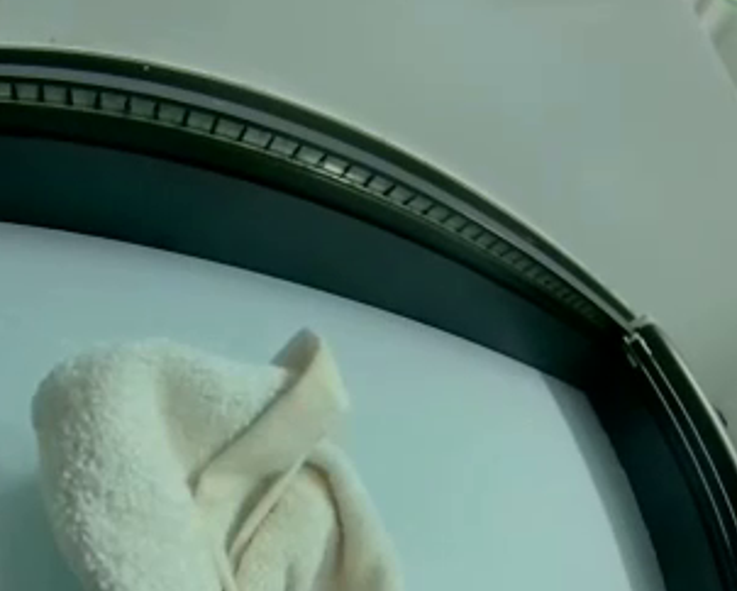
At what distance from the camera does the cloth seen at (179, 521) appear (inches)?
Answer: 2.7
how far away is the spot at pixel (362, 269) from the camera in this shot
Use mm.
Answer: 271
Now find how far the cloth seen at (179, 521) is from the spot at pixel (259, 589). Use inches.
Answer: 1.4
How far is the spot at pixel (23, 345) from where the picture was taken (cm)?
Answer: 11.2
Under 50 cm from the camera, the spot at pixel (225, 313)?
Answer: yes
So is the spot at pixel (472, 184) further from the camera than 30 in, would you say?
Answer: no
